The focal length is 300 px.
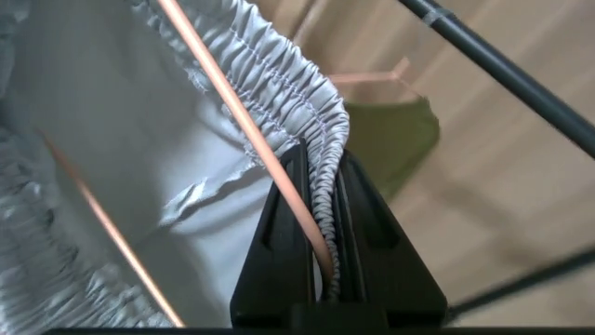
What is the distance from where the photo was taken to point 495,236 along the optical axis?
0.650 m

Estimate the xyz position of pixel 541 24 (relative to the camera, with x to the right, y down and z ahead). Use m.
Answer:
(0.366, -0.214, 0.441)

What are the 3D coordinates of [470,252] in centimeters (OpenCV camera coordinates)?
(41.0, 19.4, 69.8)

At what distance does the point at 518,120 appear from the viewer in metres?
0.509

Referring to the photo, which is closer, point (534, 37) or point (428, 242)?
point (534, 37)

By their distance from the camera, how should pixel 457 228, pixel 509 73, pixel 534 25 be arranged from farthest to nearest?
pixel 457 228
pixel 534 25
pixel 509 73

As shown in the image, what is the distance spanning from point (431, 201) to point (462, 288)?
0.914ft

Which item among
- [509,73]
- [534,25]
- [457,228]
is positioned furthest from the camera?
[457,228]

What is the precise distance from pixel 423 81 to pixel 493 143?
170 mm

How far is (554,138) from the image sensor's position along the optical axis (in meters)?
0.499

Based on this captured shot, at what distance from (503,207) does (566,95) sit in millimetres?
236

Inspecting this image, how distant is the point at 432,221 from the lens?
0.693 meters

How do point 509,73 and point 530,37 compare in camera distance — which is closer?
point 509,73

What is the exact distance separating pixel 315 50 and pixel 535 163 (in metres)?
0.469

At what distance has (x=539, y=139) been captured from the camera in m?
0.507

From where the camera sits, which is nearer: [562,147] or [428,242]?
[562,147]

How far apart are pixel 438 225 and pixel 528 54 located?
0.386 metres

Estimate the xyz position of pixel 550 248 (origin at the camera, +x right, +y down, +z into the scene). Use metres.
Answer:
(0.521, 0.161, 0.606)

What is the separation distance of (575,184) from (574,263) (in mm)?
295

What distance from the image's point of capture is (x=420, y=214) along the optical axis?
0.699 m

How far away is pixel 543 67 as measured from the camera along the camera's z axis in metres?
0.464

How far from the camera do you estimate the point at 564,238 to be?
1.916 feet

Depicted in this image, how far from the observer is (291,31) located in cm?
63.8
